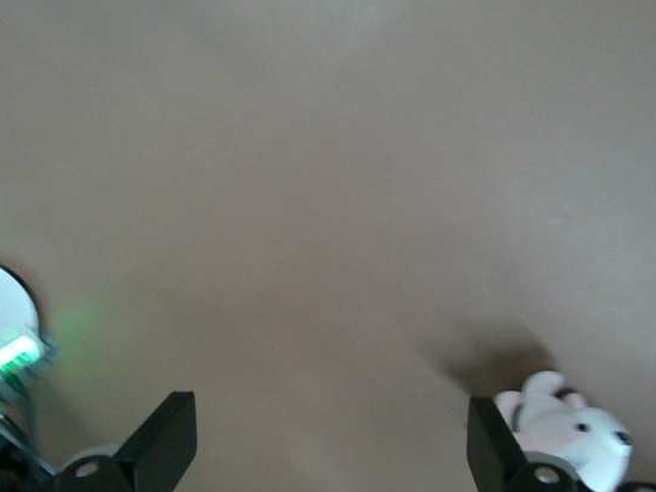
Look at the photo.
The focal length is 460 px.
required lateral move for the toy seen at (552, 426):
right
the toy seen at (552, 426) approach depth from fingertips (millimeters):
344
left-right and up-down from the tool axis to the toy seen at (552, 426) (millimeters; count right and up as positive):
[227, -169]
